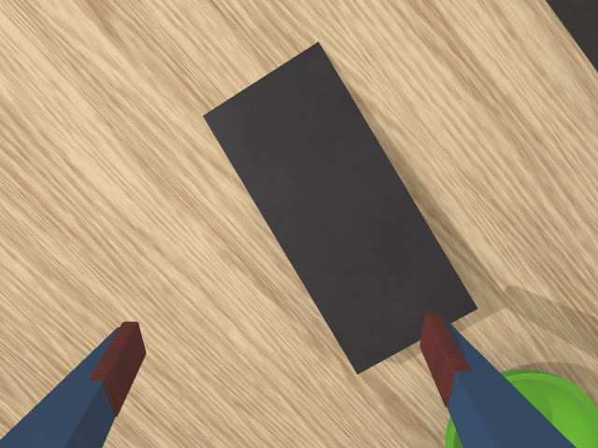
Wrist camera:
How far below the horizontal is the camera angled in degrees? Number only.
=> 80
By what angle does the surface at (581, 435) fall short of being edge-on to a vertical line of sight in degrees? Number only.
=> 30
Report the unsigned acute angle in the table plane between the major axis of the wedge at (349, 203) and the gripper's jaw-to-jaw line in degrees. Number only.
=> 60
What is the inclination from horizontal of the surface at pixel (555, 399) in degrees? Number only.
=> 40
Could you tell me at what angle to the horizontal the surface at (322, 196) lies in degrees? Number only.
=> 8
